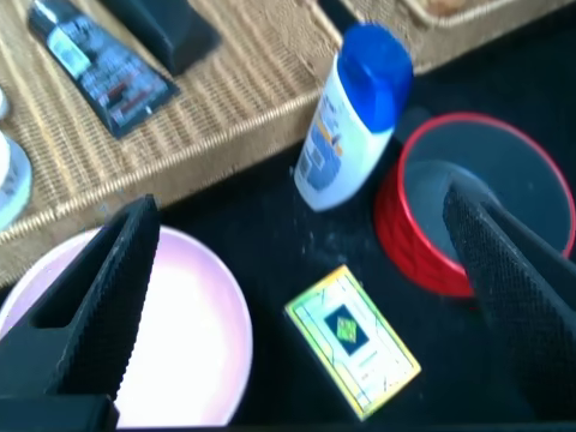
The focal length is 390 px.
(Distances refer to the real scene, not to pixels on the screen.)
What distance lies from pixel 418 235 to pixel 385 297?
72 mm

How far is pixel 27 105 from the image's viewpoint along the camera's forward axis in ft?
1.112

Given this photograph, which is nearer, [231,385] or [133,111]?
[231,385]

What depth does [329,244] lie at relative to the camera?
34.2 cm

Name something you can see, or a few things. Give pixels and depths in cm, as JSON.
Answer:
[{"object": "bowl", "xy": [181, 336], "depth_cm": 28.8}]

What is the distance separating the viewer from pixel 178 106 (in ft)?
1.190

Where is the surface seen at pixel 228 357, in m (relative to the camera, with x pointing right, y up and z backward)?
(-0.040, -0.096, -0.262)

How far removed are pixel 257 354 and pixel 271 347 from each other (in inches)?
0.49

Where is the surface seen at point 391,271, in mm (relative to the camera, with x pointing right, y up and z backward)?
(90, -48, -341)

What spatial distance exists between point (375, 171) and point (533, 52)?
0.277 m

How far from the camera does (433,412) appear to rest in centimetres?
30.2

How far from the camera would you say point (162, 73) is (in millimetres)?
368

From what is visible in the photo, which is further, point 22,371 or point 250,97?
point 250,97

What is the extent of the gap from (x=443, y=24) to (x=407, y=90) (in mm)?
205

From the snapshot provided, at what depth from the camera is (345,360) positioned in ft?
0.955

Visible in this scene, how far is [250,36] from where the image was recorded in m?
0.407

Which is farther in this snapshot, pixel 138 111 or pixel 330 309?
pixel 138 111

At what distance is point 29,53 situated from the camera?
1.176 ft
